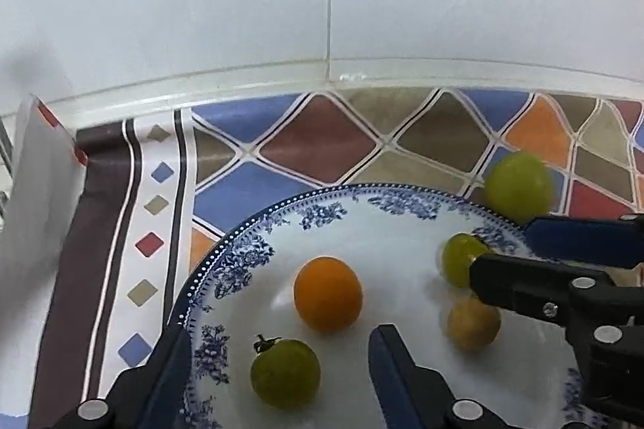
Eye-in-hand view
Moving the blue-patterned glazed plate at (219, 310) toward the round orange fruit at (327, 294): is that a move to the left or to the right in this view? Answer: Right.
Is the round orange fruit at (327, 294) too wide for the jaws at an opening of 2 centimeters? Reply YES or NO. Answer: YES.
